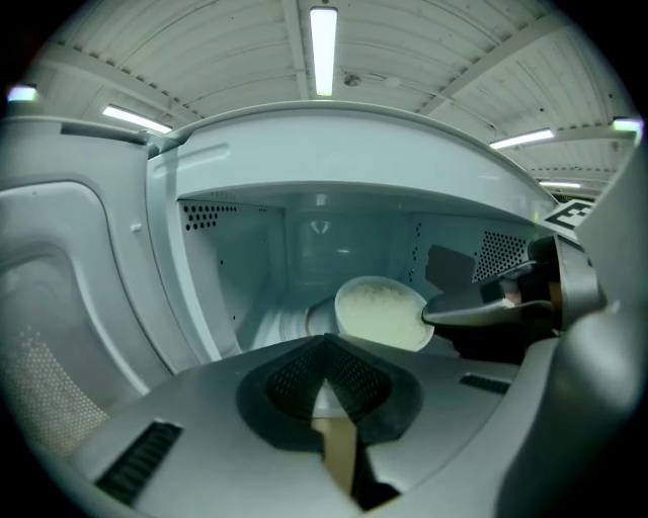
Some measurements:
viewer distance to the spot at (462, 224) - 18.0 cm
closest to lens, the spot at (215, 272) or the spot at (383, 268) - The spot at (215, 272)
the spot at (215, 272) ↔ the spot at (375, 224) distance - 32.2 cm
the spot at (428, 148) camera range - 5.6 cm
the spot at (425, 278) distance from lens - 27.3 cm
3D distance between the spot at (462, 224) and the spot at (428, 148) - 19.9 cm
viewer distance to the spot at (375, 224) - 33.5 cm
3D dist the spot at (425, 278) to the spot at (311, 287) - 24.3 cm
